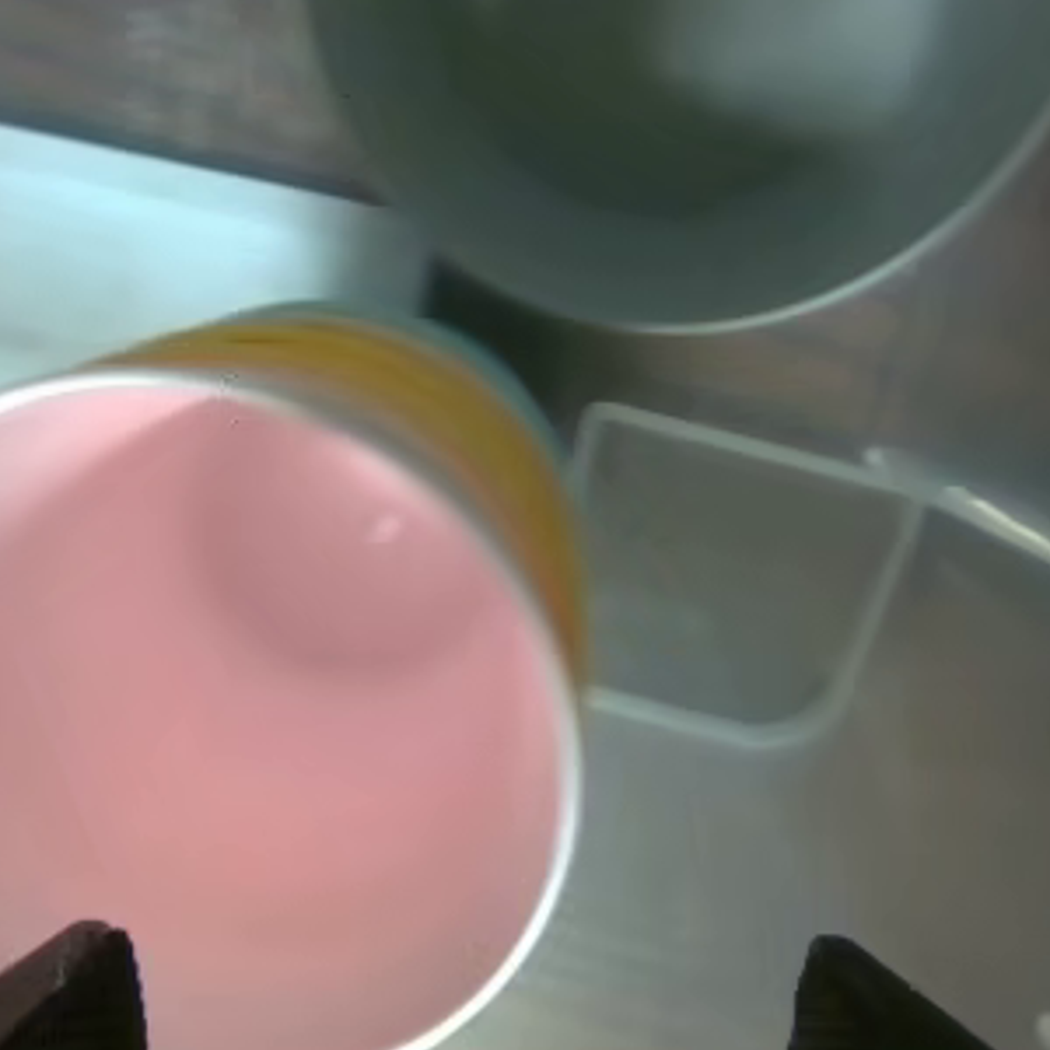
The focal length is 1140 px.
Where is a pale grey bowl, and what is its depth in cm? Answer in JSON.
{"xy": [677, 152], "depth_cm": 21.5}
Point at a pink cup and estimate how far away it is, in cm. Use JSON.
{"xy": [29, 670], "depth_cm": 14.2}
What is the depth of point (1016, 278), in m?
0.23
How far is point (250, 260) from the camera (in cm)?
24.5
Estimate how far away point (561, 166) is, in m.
0.22
